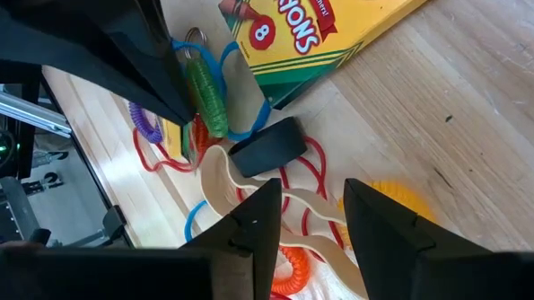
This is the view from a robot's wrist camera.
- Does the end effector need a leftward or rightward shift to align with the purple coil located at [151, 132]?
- Left.
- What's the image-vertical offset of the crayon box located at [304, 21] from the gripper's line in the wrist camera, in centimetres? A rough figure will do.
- 6 cm up.
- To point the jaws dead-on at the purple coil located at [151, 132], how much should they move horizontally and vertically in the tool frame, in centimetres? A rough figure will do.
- 13 cm left / 3 cm down.
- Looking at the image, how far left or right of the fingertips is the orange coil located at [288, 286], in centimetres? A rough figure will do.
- 1 cm left.
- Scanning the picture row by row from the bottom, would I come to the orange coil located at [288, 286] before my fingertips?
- Yes.
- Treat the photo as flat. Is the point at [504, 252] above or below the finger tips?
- Below.
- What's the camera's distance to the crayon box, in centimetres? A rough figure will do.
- Approximately 14 cm.
